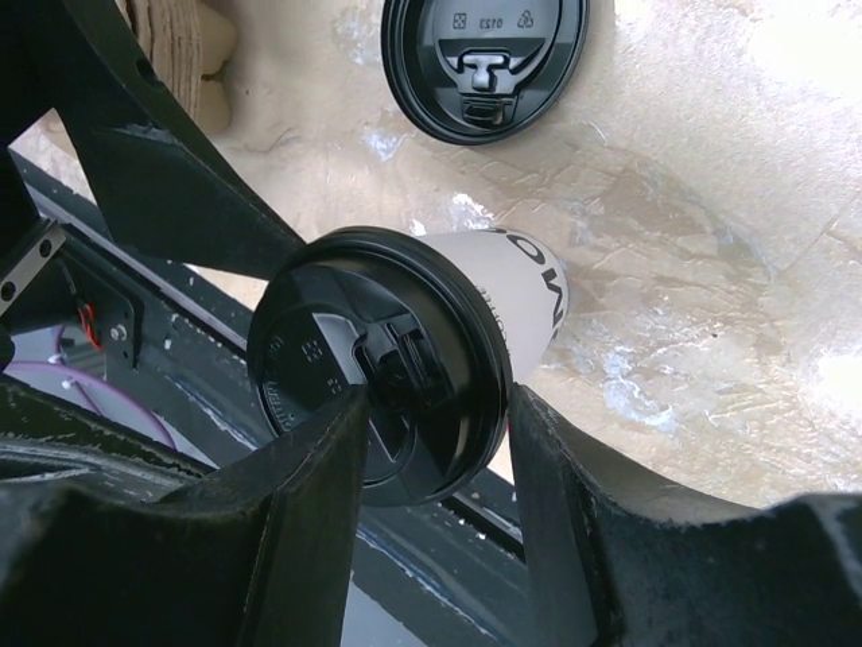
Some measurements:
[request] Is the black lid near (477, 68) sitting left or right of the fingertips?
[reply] right
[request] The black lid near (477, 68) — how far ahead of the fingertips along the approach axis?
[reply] about 149 millimetres
